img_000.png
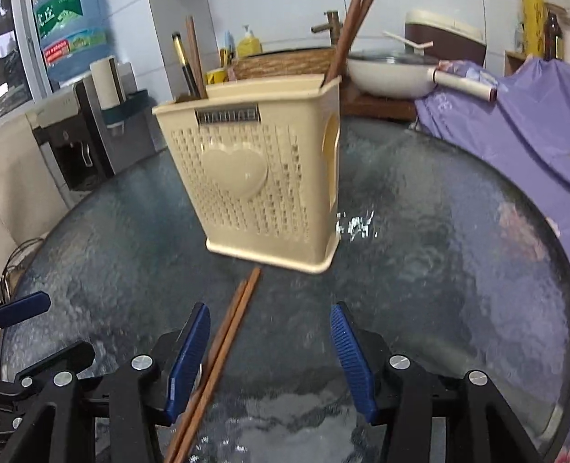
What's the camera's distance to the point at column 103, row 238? 34.5 cm.
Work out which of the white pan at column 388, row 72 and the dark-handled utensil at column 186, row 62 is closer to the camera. The dark-handled utensil.
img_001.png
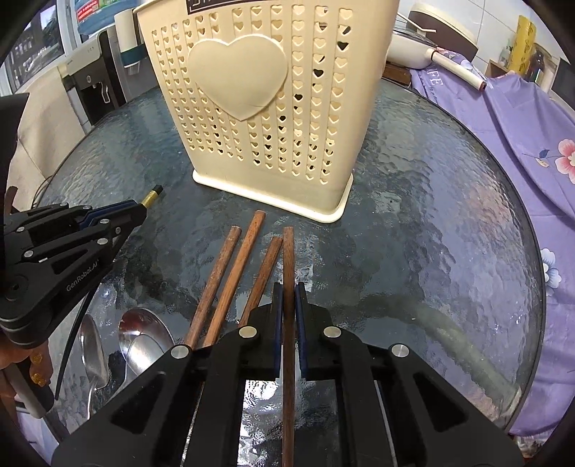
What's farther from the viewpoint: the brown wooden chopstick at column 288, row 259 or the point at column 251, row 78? The brown wooden chopstick at column 288, row 259.
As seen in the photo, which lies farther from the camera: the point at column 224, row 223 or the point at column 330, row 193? The point at column 224, row 223.
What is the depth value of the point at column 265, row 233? 15.6 cm.
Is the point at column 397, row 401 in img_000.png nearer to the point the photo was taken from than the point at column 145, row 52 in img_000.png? Yes.
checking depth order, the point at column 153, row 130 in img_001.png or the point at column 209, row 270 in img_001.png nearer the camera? The point at column 209, row 270 in img_001.png.
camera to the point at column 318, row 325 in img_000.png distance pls 21.2 cm.
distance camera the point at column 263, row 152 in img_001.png 12.8 cm.
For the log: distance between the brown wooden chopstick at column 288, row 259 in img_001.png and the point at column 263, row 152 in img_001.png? 6.9 cm.
